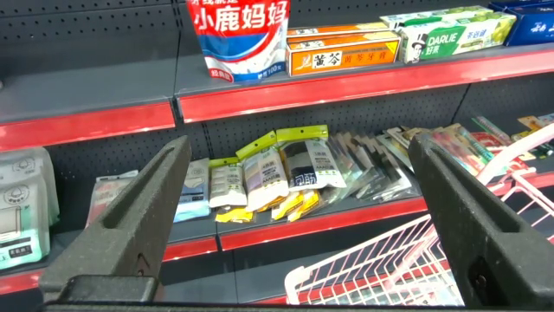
I'm curious how wide the box seen at <352, 51> is. Answer: 4.8 cm
Measure longest side of the box seen at <352, 51>. Answer: 18.9 cm
How far back from the lens is the box seen at <352, 51>? Answer: 45.5 cm
